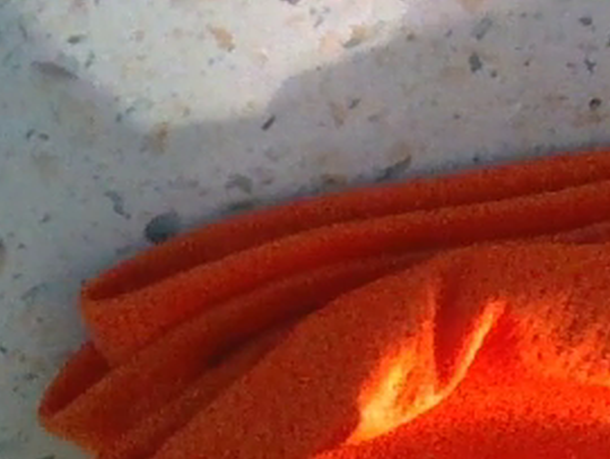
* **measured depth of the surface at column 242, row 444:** 7.2 cm.
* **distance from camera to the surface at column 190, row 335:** 7.8 cm.
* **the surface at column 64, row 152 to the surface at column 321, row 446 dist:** 3.3 cm.
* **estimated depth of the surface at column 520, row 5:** 8.8 cm.
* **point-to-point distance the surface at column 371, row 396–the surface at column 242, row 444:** 1.1 cm.
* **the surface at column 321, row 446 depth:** 7.3 cm.
